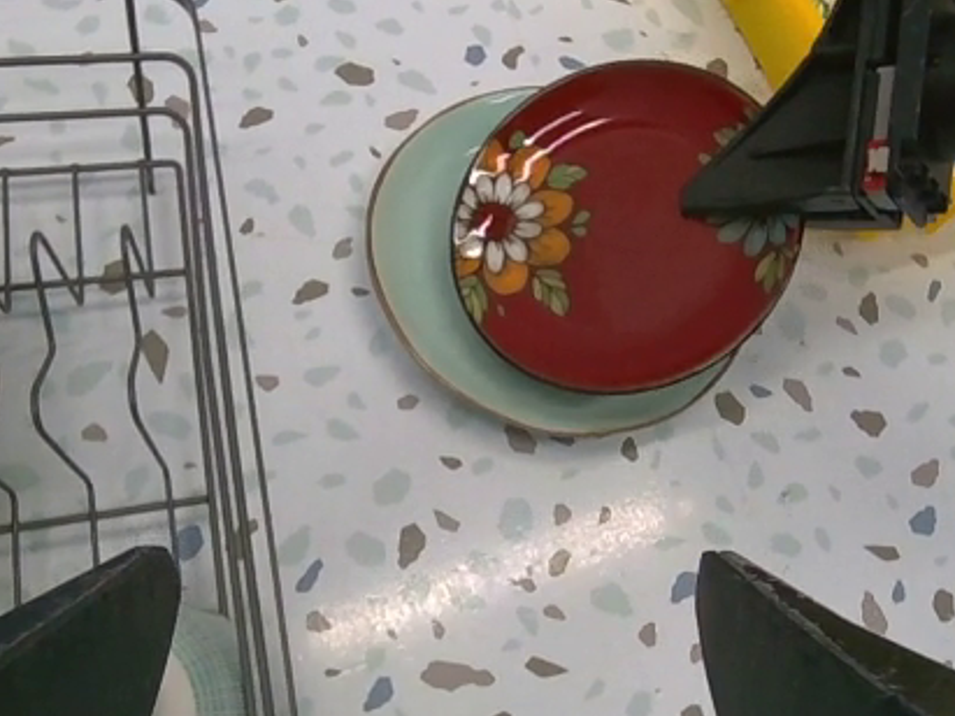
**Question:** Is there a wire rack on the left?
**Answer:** Yes, there is

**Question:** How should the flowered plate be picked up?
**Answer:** Grip it gently by the rim

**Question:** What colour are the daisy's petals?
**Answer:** White

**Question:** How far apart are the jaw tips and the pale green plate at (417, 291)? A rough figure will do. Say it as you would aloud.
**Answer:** Twelve inches.

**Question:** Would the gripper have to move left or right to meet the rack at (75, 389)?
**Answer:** Left.

